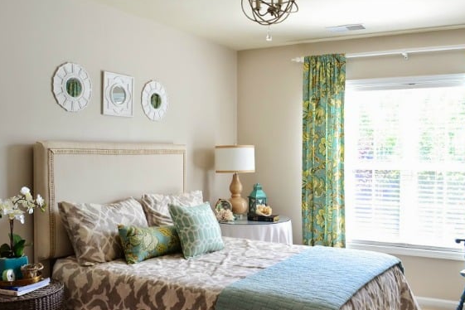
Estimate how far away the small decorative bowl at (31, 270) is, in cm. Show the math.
Edges: (21, 269), (43, 269)
Actual span ~ 12.5 cm
Span in pixels = 43 - 21 = 22 px
Focal length ~ 510 px
Depth = focal length * actual span / span in pixels = 510 * 12.5 / 22 = 289.8 cm
